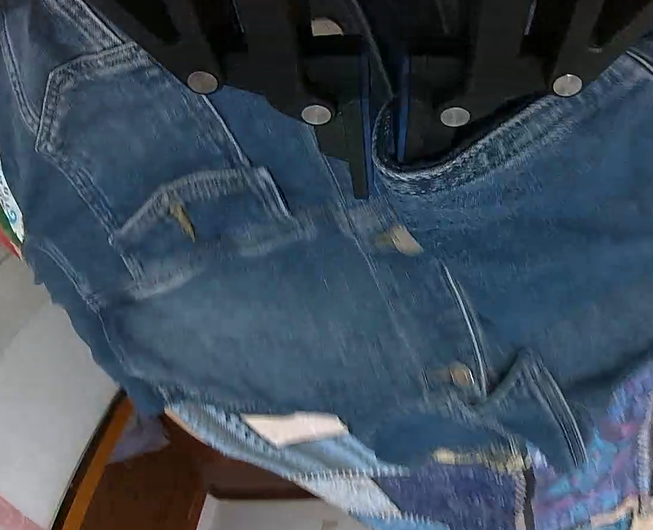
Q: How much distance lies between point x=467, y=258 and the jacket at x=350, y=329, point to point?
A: Around 87 mm.
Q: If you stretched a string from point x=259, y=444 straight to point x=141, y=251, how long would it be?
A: Around 250 mm.
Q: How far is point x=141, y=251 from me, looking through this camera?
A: Around 219 mm.
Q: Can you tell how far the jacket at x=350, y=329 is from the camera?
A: Around 221 mm.
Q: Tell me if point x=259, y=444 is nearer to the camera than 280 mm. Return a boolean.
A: False
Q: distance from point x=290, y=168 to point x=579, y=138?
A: Around 126 mm.
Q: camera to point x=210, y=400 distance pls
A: Around 301 mm.
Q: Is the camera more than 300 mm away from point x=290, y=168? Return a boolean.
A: False
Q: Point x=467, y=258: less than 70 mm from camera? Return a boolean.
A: False
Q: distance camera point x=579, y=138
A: Around 103 mm.
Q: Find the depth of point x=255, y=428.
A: Around 338 mm.
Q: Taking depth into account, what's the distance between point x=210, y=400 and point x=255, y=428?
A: Around 66 mm.
